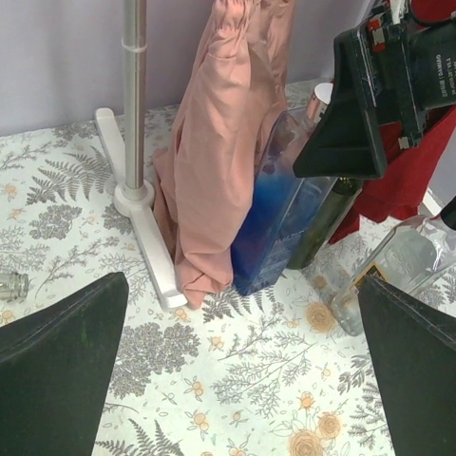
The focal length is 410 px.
To separate the metal pole @ (x=132, y=119) from the square blue bottle @ (x=289, y=197) by inserting the gripper between them, on which side of the metal pole @ (x=132, y=119) does it enter in the image, right or left? Right
Reading the objects left to right like words in a sentence, does the metal pole @ (x=132, y=119) come before or after the square blue bottle @ (x=289, y=197)? Before
